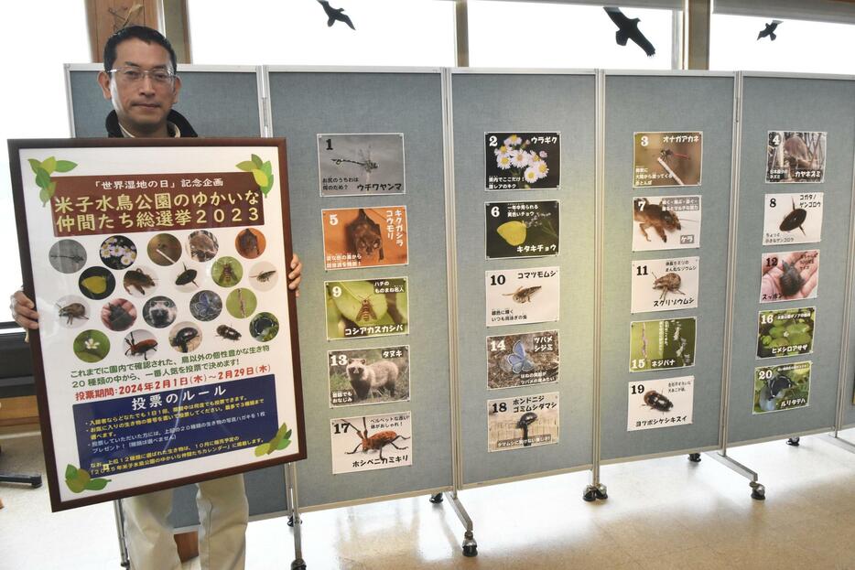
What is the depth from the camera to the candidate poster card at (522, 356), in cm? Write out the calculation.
Opposite edges: (486, 359), (560, 359)
True span across the view ≈ 34.5 cm
Span in pixels = 560 - 486 = 74 px
Focal length ≈ 540 px
Depth = focal length * true span / span in pixels = 540 * 34.5 / 74 = 251.8 cm
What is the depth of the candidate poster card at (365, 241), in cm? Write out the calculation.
Opposite edges: (322, 238), (408, 238)
True span across the view ≈ 36.0 cm
Span in pixels = 408 - 322 = 86 px
Depth = focal length * true span / span in pixels = 540 * 36.0 / 86 = 226.0 cm
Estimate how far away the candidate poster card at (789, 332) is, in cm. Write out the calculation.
Opposite edges: (758, 332), (814, 332)
True span across the view ≈ 30.1 cm
Span in pixels = 814 - 758 = 56 px
Depth = focal length * true span / span in pixels = 540 * 30.1 / 56 = 290.2 cm
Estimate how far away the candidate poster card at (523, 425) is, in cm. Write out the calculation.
Opposite edges: (486, 421), (559, 421)
True span across the view ≈ 34.6 cm
Span in pixels = 559 - 486 = 73 px
Depth = focal length * true span / span in pixels = 540 * 34.6 / 73 = 255.9 cm
